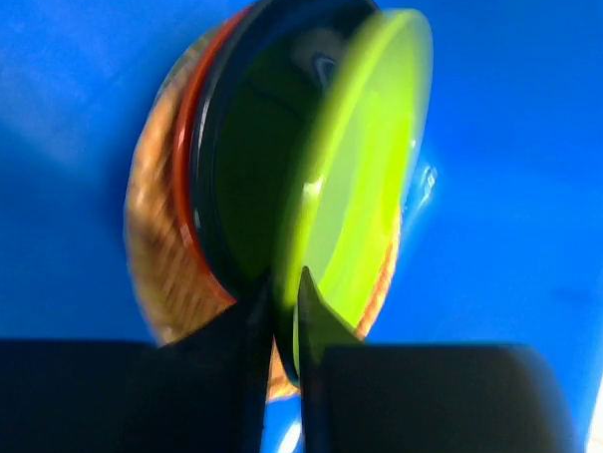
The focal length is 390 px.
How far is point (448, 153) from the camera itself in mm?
314

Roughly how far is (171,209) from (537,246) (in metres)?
0.240

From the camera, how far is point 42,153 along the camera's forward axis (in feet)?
0.492

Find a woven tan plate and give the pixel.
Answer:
(151, 234)

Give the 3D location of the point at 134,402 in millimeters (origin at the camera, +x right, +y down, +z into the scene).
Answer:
(-13, 14, 31)

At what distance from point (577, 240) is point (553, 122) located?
7.9 cm

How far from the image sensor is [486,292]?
0.261 meters

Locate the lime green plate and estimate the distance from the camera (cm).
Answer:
(360, 186), 20.0 cm

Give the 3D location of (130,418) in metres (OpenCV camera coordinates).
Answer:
(-0.013, 0.015, 0.030)

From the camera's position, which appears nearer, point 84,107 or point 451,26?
point 84,107

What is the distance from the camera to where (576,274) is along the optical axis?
240 mm

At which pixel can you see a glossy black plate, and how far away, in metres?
(246, 156), 0.152 metres

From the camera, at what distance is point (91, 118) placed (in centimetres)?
16.1

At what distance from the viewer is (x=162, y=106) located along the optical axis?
0.456 ft

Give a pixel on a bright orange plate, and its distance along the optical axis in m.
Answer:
(186, 126), 0.134 m

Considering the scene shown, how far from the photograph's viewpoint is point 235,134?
147mm

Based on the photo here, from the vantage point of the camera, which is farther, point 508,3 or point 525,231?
point 525,231

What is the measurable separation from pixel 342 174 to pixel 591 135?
18.0 centimetres

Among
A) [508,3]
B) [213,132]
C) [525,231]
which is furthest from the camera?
[525,231]

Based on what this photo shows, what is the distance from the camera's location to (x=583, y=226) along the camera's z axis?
10.05 inches

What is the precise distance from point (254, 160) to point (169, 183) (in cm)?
3.4
